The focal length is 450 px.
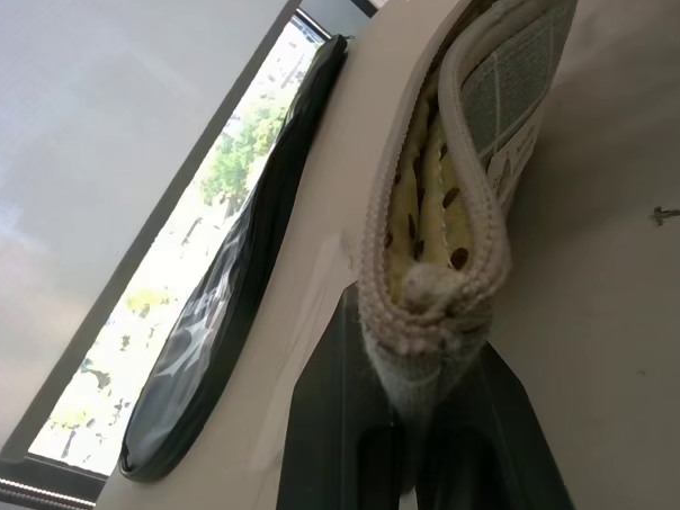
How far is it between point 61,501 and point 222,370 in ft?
1.575

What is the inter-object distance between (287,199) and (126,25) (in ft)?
2.072

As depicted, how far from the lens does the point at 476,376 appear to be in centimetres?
6.5

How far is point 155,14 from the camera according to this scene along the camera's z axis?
2.920 feet

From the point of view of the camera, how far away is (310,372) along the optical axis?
69 millimetres

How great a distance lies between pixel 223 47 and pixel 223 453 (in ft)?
2.956

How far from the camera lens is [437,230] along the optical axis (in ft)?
0.230

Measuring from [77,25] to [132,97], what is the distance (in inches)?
5.97

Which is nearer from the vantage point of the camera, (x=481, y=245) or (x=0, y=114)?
(x=481, y=245)

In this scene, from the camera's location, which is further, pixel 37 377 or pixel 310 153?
pixel 37 377

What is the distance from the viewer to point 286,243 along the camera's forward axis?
448 millimetres

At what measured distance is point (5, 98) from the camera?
72.5 centimetres

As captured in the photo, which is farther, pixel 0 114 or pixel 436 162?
pixel 0 114

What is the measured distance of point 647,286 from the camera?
0.432 feet

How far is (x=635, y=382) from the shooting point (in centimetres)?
12.1

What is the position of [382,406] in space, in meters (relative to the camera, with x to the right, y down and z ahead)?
(0.006, 0.021, 0.062)

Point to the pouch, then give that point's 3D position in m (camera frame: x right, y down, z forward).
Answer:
(472, 184), at (0.020, -0.011, 0.068)

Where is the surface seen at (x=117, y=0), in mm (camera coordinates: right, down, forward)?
(-430, -493, 851)
